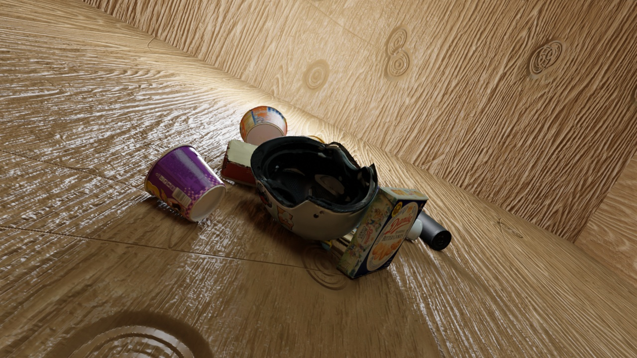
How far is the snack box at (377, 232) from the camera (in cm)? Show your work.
Edges: (406, 188), (354, 278)
Real span ≈ 20.8 cm
Span in the image = √((406 - 354)² + (278 - 188)²) = 104 px
Focal length ≈ 460 px
Distance = focal length · real span / span in the image = 460 · 20.8 / 104 = 92.0 cm
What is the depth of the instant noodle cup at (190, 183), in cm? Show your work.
Edges: (157, 160), (217, 206)
Real span ≈ 13.0 cm
Span in the image = √((217 - 157)² + (206 - 160)²) = 76 px
Distance = focal length · real span / span in the image = 460 · 13.0 / 76 = 78.7 cm
